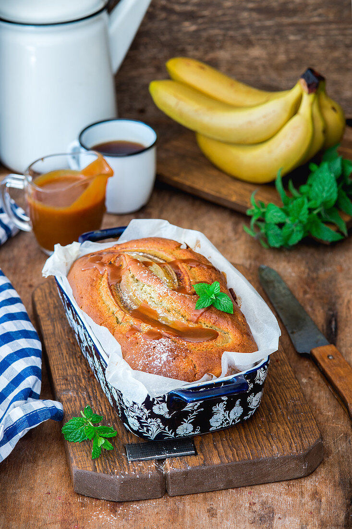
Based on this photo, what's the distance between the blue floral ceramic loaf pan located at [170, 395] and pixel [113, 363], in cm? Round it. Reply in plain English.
The real-world distance between the blue floral ceramic loaf pan located at [170, 395] and pixel [113, 363] is approximately 6 cm.

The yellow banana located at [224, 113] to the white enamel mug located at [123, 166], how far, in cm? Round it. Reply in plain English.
The distance of the yellow banana located at [224, 113] from the white enamel mug located at [123, 166] is about 14 cm.

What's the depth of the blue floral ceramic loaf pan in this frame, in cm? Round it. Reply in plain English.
The estimated depth of the blue floral ceramic loaf pan from the camera is 64 cm.

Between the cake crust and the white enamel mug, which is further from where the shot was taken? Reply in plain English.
Between the white enamel mug and the cake crust, the more distant from the lens is the white enamel mug.

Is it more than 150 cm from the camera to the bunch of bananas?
No.

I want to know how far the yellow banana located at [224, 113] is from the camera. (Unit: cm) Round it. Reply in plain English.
Measured from the camera, the yellow banana located at [224, 113] is 94 cm away.

